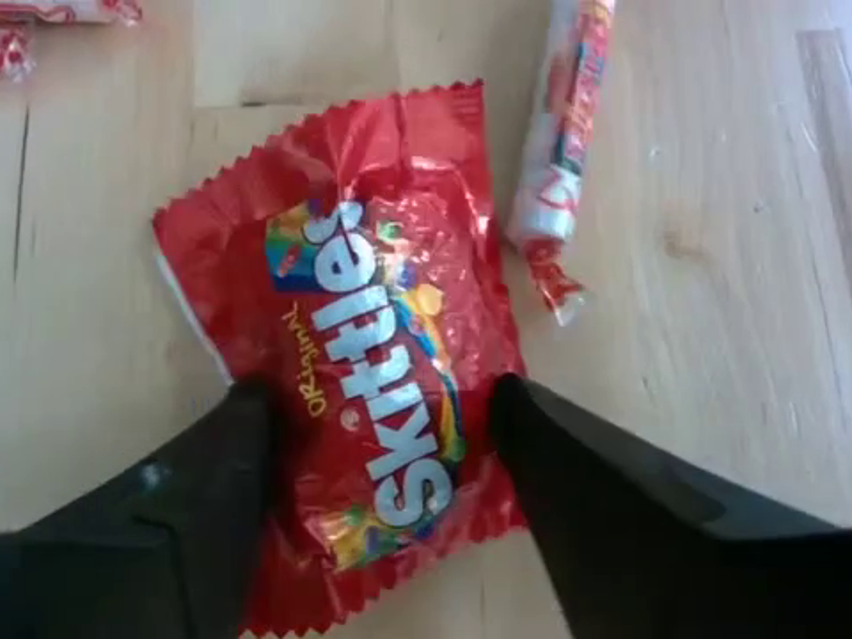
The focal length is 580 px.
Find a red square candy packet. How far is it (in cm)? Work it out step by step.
Position in the image: (329, 245)
Edges: (309, 120), (415, 573)
Size in the image = √((415 - 309)² + (573 - 120)²) = 465 px
Real size ≈ 7.2 cm
Distance = focal length · real size / size in the image = 580 · 7.2 / 465 = 9.0 cm
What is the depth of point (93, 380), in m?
0.10
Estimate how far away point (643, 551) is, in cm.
6.9
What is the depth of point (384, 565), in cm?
8.7
